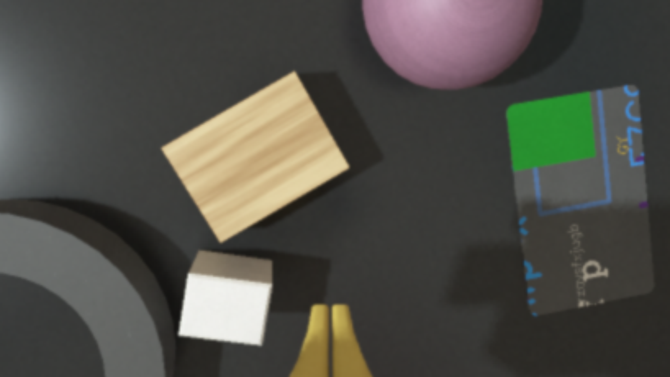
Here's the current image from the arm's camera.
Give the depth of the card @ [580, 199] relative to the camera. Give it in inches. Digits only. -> 9.3
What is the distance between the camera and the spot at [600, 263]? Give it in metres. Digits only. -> 0.242
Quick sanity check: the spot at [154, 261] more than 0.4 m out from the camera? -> no
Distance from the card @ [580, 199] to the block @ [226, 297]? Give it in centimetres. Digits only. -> 14.3
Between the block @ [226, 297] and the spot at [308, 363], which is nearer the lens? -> spot at [308, 363]
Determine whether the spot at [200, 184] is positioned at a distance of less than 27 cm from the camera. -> yes
